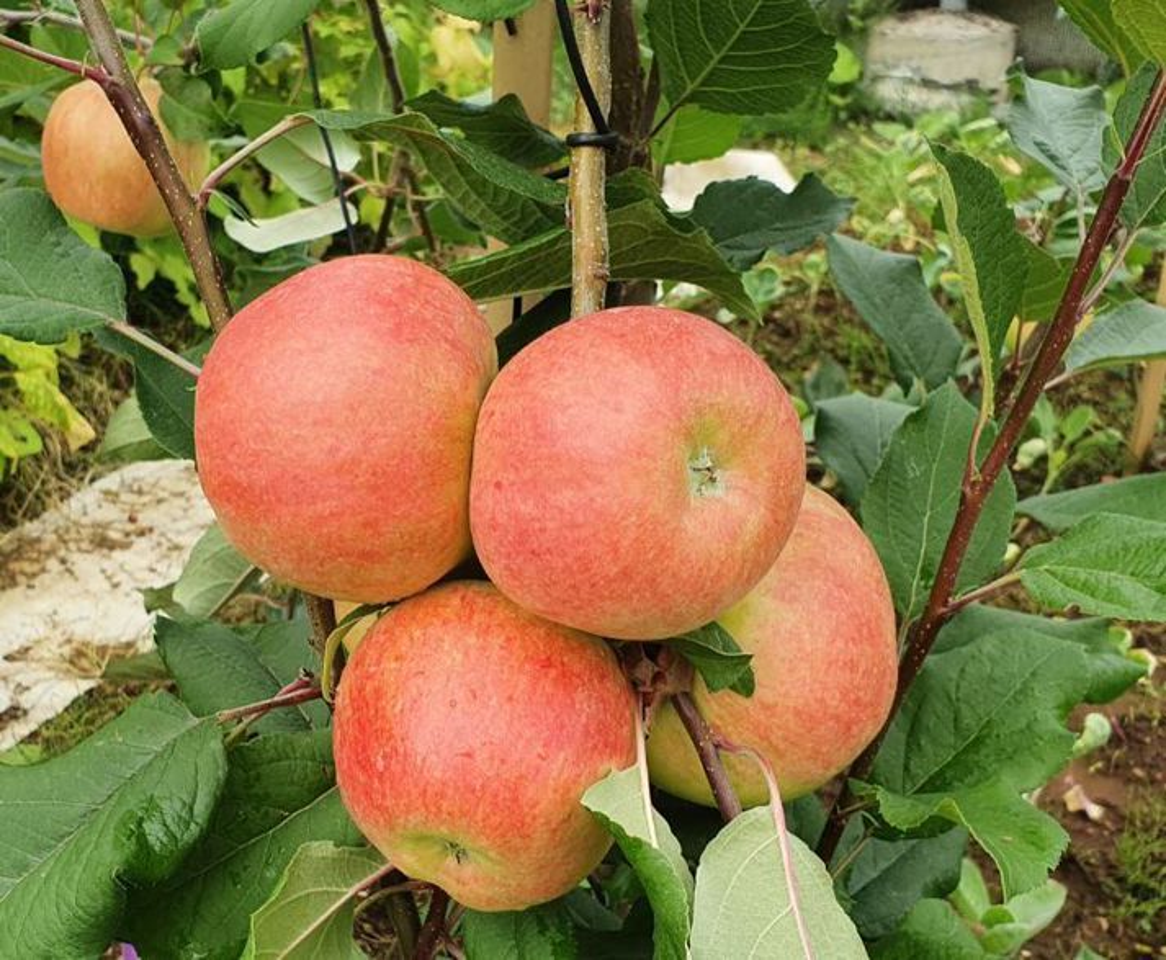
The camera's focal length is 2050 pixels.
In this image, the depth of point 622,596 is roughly 44.8 cm.
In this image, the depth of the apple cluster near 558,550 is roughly 44.7 cm.
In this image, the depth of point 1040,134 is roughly 67.7 cm.
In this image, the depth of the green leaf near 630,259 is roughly 52.8 cm.
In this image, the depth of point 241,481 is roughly 46.2 cm.
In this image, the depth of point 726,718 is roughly 49.6 cm.
